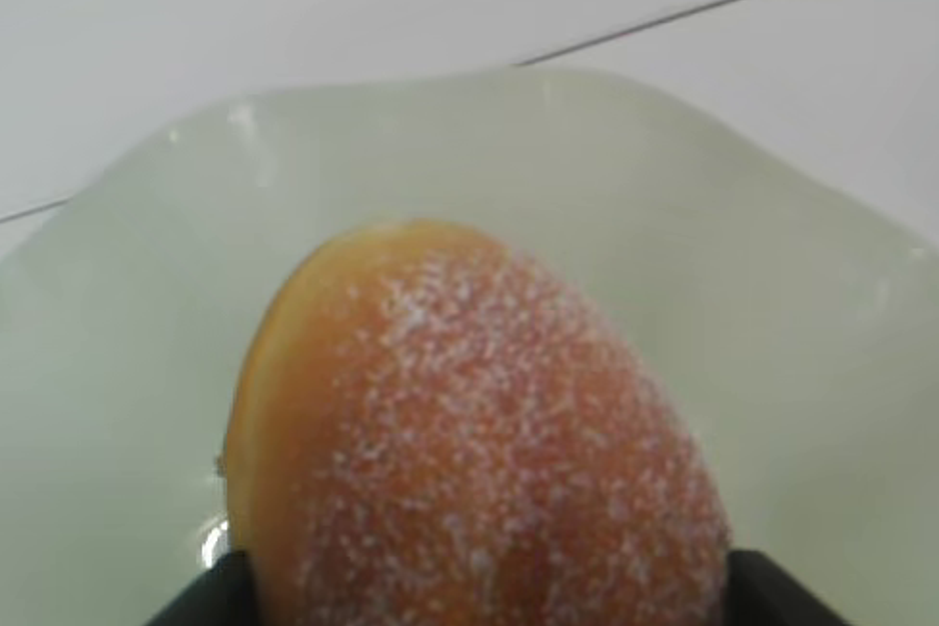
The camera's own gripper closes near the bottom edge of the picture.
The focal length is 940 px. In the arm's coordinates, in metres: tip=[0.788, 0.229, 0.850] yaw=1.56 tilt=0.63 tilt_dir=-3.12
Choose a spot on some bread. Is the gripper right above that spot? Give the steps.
Bread: at (485, 557)
Where the gripper would land: (492, 620)
Gap right in the picture ≈ -0.001 m
Gap up in the picture ≈ 0.007 m
Picture right, in the arm's axes = (cos(yaw), sin(yaw)) = (cos(1.56), sin(1.56)) = (0.011, 1.000)
Picture up, in the arm's axes = (-sin(yaw), cos(yaw)) = (-1.000, 0.011)
Move = gap right · picture right + gap up · picture up = -0.001 · (0.011, 1.000) + 0.007 · (-1.000, 0.011) = (-0.007, -0.001) m
Target = tip + move = (0.788, 0.229) + (-0.007, -0.001) = (0.781, 0.228) m
Length of the move = √((-0.007)² + (-0.001)²) = 0.007 m
Lined up (within 0.02 m)? 0.007 < 0.02, so yes
